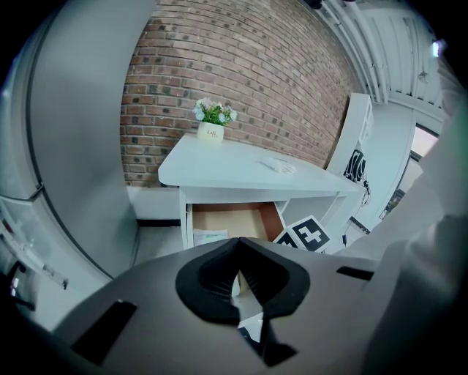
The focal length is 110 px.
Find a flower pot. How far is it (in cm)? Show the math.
Location: (210, 132)
Opposite edges: (198, 129), (223, 134)
Span in pixels = sqrt((223 - 198)^2 + (134 - 129)^2) = 25 px
True span ≈ 11.1 cm
Depth = focal length * true span / span in pixels = 110 * 11.1 / 25 = 48.8 cm
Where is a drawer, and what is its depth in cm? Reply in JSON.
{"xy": [257, 220], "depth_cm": 43.4}
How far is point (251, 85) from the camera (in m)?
0.556
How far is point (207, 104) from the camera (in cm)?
40.4
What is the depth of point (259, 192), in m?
0.267
